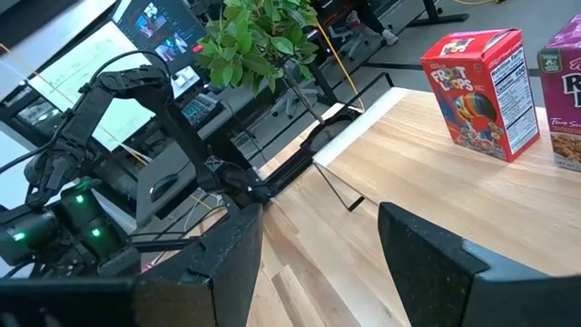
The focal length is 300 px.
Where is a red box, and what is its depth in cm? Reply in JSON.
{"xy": [475, 63], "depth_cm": 24.5}
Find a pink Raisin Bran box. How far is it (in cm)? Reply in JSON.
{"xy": [559, 54], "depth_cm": 19.8}
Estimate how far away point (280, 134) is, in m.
3.27
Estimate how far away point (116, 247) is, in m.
0.48
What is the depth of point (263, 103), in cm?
110.4
